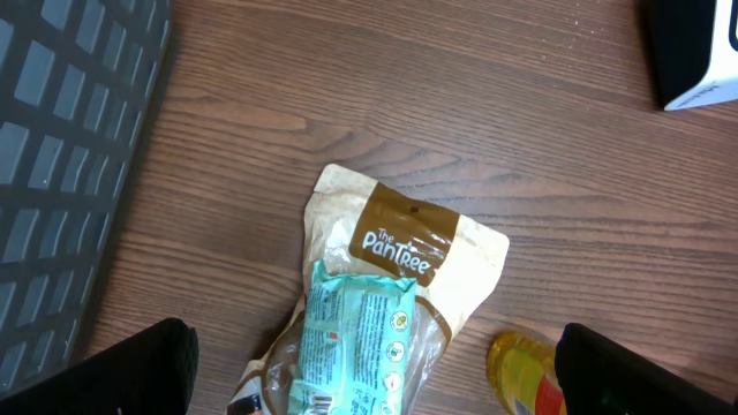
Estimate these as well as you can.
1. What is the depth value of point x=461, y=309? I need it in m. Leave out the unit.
0.279
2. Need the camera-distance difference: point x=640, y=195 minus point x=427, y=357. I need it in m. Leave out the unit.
0.060
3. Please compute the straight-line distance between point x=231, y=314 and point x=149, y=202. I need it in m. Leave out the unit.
0.110
